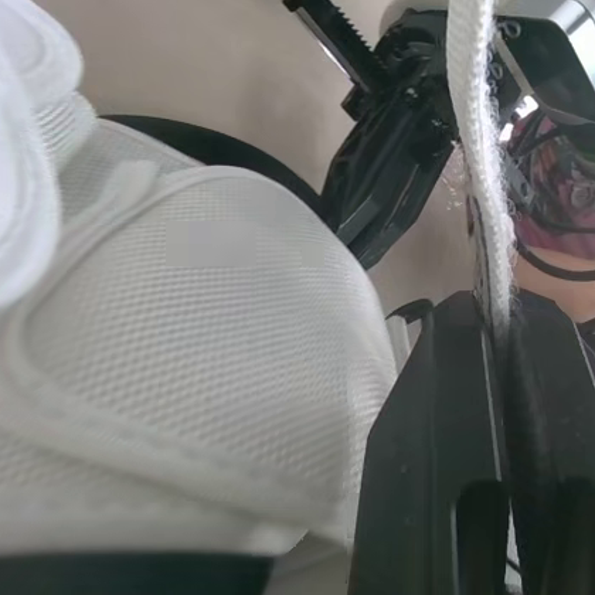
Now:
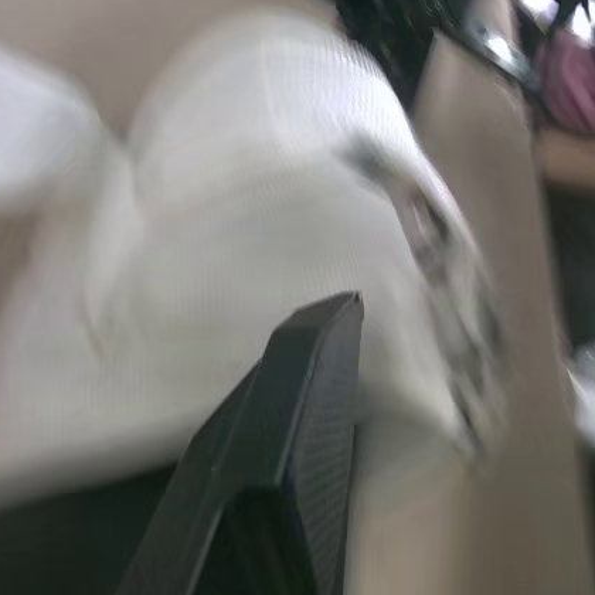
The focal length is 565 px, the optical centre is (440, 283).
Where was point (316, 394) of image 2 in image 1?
on the gripper
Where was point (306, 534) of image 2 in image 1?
on the gripper
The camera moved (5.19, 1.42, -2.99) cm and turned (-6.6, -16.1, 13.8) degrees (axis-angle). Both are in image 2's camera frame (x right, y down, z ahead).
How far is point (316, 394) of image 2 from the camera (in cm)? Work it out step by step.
Same point in image 1: it moves with the camera, so can't triangulate
Depth ≈ 6.9 cm
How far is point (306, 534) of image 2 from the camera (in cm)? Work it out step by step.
Same point in image 1: it moves with the camera, so can't triangulate
Depth ≈ 6.3 cm
